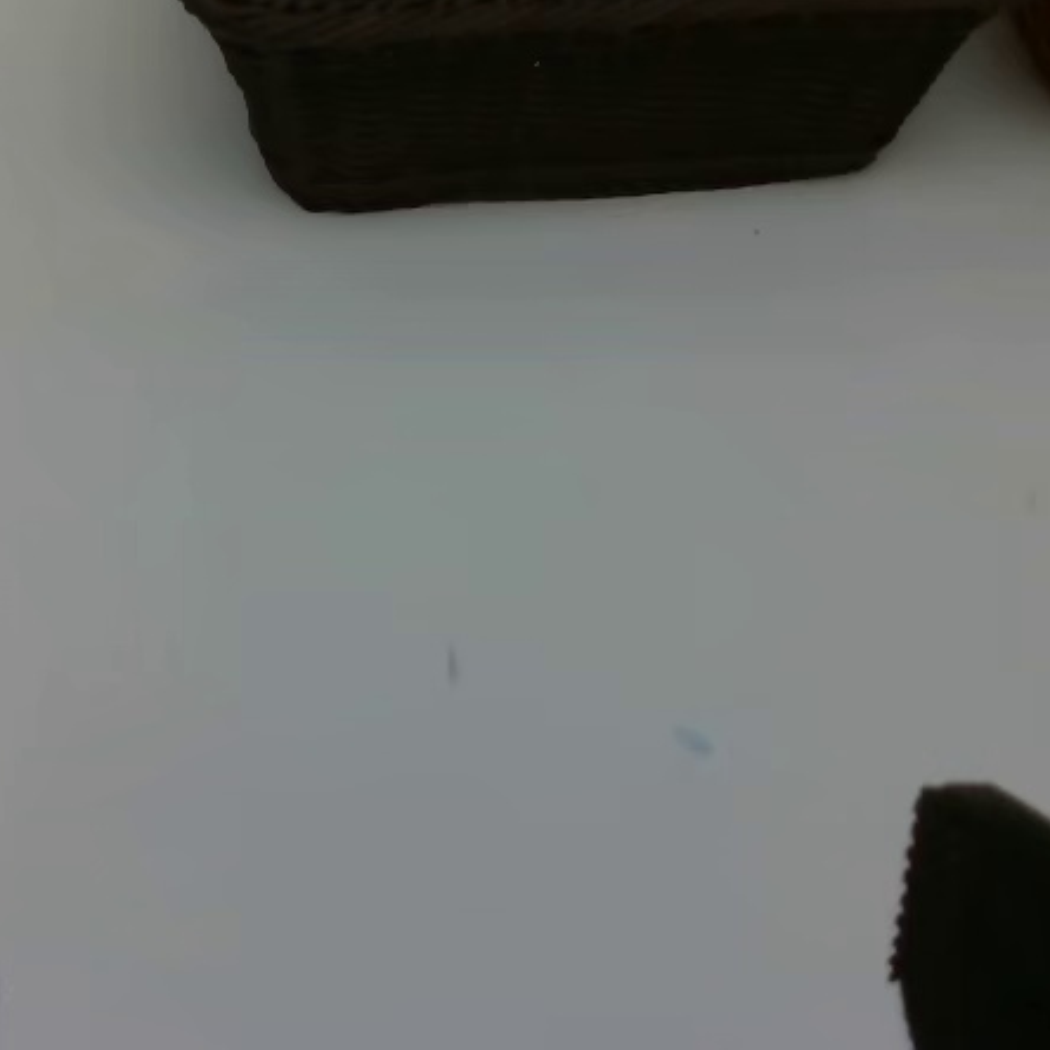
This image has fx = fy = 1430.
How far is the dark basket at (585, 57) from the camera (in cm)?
49.5
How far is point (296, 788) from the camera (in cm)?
40.5
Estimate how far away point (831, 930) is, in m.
0.39
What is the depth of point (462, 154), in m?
0.52
